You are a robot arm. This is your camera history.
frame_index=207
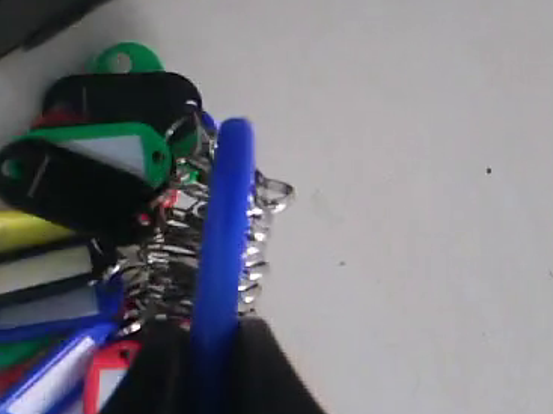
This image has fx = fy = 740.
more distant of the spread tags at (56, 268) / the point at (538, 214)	point at (538, 214)
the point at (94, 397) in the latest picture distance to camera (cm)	19
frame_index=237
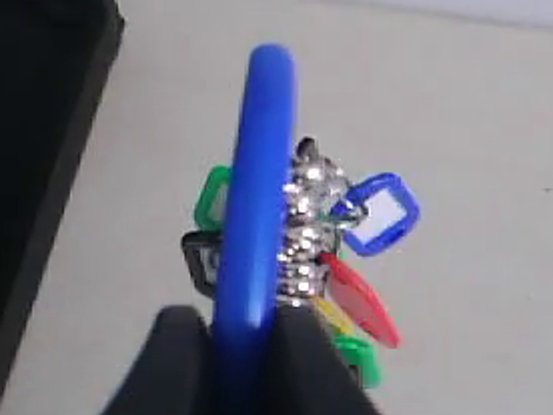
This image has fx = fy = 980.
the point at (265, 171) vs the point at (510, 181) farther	point at (510, 181)
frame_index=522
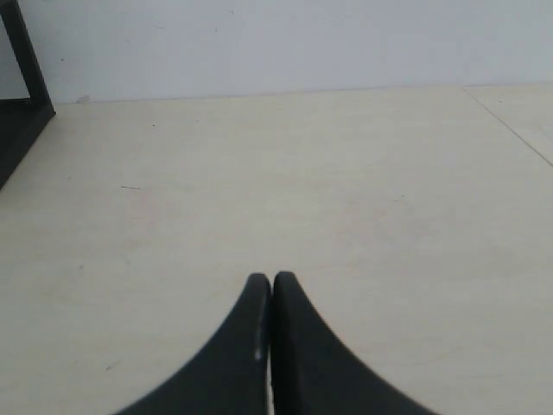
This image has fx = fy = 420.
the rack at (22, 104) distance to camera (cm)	60
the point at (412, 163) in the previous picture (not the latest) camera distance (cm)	42
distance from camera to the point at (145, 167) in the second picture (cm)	43
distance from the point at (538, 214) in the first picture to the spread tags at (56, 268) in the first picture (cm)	22
